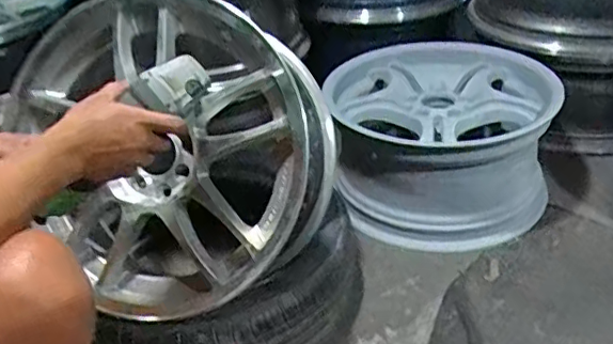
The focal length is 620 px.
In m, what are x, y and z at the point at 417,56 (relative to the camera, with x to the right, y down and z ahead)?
(0.246, -0.258, 1.381)

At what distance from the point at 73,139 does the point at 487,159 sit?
0.788m

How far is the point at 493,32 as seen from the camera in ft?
5.030

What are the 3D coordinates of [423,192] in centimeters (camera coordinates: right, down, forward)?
(21.8, 3.9, 115.7)

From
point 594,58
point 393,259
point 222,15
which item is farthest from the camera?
point 594,58

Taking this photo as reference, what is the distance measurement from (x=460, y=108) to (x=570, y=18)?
1.275ft

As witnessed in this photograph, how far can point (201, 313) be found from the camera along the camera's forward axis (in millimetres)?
852

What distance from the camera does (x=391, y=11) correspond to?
64.48 inches

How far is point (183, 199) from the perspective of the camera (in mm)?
864

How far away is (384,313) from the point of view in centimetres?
105.0

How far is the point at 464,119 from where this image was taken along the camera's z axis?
3.954 feet

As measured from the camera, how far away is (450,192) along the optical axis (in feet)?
3.825

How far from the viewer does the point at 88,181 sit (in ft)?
2.292

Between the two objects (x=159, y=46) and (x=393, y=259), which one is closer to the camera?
(x=159, y=46)

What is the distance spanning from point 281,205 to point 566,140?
0.871m

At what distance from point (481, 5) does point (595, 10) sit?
0.285m

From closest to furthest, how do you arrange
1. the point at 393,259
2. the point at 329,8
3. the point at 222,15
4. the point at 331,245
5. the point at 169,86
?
the point at 169,86, the point at 222,15, the point at 331,245, the point at 393,259, the point at 329,8

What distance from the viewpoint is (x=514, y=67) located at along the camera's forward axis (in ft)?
4.359

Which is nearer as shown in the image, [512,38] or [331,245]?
[331,245]

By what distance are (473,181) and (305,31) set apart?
61.4cm

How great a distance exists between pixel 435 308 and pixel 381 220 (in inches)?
7.53

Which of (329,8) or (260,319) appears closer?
(260,319)

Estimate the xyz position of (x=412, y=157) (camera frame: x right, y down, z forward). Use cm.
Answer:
(19.1, -2.6, 111.2)
